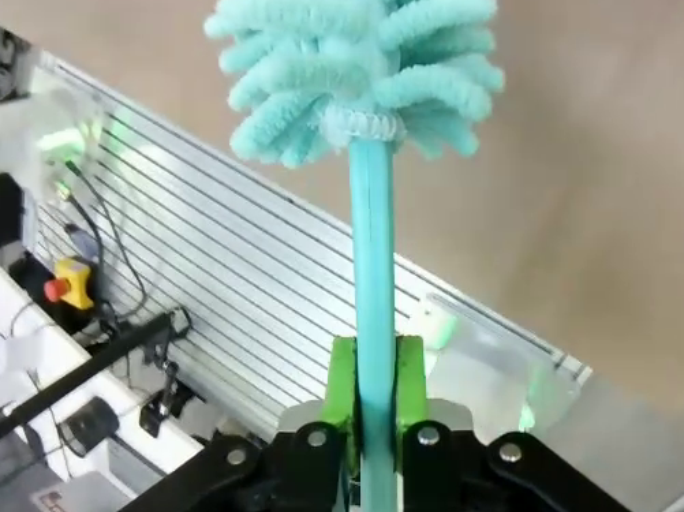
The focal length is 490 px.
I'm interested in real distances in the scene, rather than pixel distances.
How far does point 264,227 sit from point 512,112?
0.408 m

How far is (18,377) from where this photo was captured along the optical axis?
0.922 meters

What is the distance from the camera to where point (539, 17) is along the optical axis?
1.123 ft

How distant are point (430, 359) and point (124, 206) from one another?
558 millimetres

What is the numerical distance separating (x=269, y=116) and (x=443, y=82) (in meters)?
0.038

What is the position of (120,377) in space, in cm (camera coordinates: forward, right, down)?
(84.3, -41.6, 22.8)

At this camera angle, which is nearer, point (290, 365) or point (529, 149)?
point (529, 149)

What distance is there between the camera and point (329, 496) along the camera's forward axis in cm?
8.5

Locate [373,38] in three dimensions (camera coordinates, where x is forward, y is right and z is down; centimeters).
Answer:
(9.5, 0.6, -4.5)

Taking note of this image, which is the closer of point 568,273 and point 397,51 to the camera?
point 397,51

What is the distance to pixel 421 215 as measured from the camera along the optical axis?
1.447ft

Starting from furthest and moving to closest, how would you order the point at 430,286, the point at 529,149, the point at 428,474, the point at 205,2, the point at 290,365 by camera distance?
1. the point at 290,365
2. the point at 430,286
3. the point at 205,2
4. the point at 529,149
5. the point at 428,474

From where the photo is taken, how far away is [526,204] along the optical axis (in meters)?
0.400

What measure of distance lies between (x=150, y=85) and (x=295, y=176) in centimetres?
21.3

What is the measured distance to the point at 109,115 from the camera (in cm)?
74.3

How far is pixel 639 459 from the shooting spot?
4.252 feet

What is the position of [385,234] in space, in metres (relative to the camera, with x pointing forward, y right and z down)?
(0.112, 0.010, -0.005)

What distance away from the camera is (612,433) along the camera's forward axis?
51.49 inches

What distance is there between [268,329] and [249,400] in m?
0.164

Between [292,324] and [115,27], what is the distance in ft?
1.570

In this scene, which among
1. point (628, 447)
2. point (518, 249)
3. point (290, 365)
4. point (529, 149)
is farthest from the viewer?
point (628, 447)

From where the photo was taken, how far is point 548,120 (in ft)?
1.211
